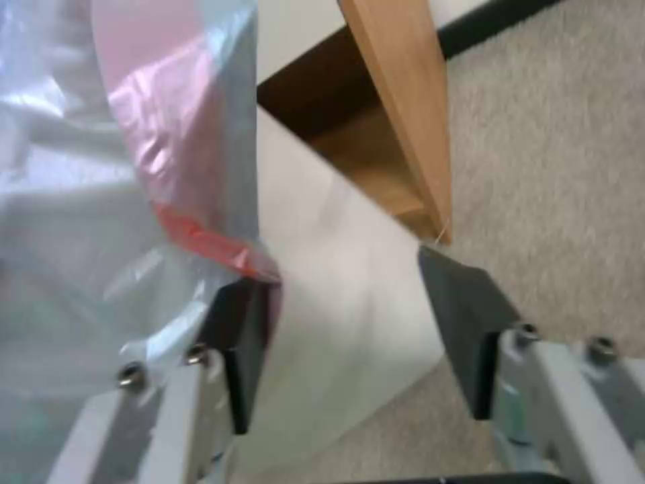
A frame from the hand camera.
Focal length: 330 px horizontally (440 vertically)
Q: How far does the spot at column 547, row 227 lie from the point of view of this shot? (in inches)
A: ~16.0 inches.
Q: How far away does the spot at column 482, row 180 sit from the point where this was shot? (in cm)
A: ~48.6 centimeters.
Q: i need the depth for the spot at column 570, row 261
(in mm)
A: ~377 millimeters.
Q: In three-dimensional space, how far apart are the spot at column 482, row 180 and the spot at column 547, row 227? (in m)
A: ~0.106 meters.
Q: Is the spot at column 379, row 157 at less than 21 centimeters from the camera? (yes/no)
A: No.
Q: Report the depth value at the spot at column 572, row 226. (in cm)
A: ~39.2 centimeters.
